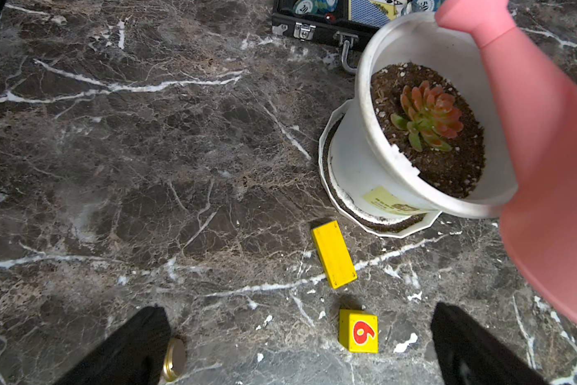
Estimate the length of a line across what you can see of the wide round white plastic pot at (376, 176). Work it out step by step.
Physical span ~ 14.0 cm
Edges: (384, 26), (433, 211)
Span in pixels = sqrt((433 - 384)**2 + (211 - 26)**2) = 191 px
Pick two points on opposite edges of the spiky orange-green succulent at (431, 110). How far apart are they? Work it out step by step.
Physical span ~ 5.7 cm
Edges: (414, 148), (442, 88)
Span in pixels = sqrt((442 - 414)**2 + (148 - 88)**2) = 66 px
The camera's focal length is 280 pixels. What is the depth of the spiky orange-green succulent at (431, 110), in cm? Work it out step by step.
Depth = focal length * physical span / span in pixels = 280 * 5.7 / 66 = 24.2 cm
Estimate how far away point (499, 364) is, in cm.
6.6
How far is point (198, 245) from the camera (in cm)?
28.3
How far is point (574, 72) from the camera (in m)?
0.462
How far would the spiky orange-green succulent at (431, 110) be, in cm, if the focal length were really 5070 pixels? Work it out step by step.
Depth = focal length * physical span / span in pixels = 5070 * 5.7 / 66 = 437.9 cm
